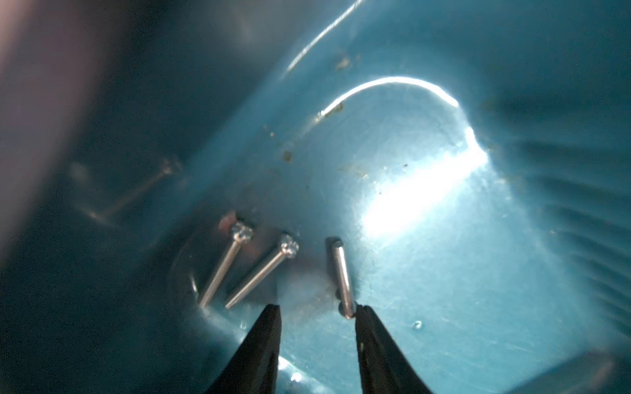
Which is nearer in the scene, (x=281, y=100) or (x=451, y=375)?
(x=281, y=100)

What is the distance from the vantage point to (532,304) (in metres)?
0.105

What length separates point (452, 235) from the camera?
0.089m

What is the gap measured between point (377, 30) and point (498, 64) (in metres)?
0.035

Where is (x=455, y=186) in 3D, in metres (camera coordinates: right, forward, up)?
(0.052, 0.081, 0.002)

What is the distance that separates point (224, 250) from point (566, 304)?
161mm

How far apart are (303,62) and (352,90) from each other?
0.017 metres

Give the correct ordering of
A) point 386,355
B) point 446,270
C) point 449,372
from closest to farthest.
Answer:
point 386,355
point 446,270
point 449,372

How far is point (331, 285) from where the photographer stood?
0.097 metres

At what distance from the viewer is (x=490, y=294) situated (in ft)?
0.335

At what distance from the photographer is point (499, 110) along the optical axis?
0.069m

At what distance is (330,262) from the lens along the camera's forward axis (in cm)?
9.3

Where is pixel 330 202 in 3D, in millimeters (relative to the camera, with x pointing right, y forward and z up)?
(5, 82, -3)

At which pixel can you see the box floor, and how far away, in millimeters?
(444, 273), 96 millimeters

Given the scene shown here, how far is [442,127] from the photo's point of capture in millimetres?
73

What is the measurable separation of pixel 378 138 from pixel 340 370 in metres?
0.117

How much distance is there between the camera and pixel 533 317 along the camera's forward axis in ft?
0.356
